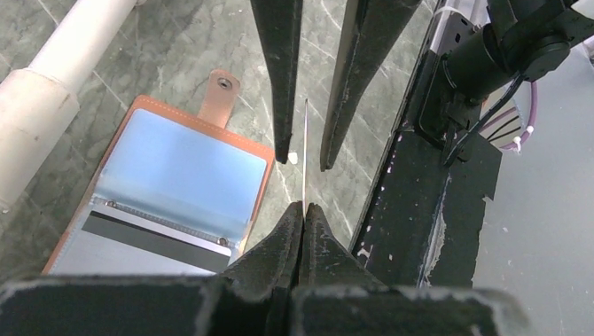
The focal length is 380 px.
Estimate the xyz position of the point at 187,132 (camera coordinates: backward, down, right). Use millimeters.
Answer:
(-271, -25, -75)

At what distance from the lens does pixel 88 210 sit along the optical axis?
23.0cm

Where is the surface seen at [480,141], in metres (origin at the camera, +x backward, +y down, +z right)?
(-0.402, -0.029, 0.200)

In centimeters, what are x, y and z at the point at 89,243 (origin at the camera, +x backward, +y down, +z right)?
(-22.1, 4.2, -11.6)

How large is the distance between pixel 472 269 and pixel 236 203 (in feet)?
0.735

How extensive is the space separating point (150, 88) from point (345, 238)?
185 millimetres

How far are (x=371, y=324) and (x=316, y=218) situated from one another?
0.295 ft

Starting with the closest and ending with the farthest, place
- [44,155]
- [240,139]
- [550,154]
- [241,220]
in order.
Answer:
[44,155], [241,220], [240,139], [550,154]

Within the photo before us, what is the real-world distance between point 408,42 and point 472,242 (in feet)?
0.737

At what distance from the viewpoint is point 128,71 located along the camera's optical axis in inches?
11.06

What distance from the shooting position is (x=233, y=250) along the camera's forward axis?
260mm

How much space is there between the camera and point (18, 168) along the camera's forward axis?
0.185m

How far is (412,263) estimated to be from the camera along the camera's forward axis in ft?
1.046

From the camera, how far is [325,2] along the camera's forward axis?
1.264 feet

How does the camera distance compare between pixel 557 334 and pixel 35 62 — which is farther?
pixel 557 334

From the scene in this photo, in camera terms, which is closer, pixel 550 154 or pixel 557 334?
pixel 557 334

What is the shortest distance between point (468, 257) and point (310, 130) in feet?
0.607

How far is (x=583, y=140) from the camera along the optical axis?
1.619 ft

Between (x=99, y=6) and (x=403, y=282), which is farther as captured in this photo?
(x=403, y=282)

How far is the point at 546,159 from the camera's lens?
44.3 centimetres

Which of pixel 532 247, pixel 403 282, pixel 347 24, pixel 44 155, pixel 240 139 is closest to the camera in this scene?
pixel 347 24

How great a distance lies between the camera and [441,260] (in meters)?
0.326

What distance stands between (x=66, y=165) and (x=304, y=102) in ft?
0.594
